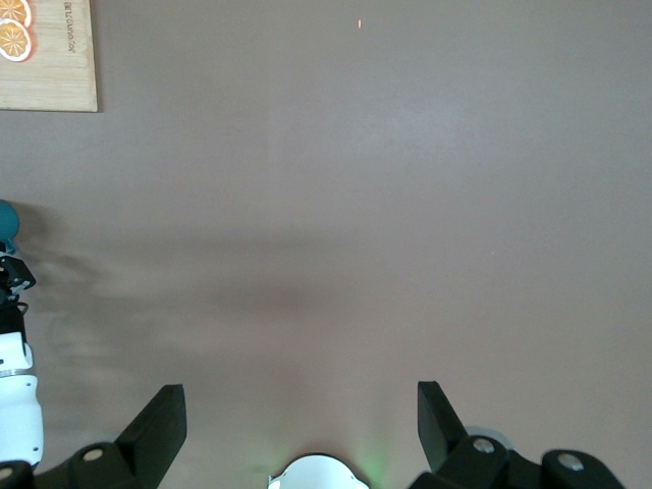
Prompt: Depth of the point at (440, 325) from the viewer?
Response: 67.2 centimeters.

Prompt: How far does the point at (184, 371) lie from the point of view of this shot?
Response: 71.7 centimeters.

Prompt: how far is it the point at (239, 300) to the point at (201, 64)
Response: 38.7 centimeters.

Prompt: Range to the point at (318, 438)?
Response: 72.8 centimeters.

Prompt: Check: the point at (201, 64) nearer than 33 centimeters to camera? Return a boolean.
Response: False

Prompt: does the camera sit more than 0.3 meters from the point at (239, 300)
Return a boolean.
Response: True

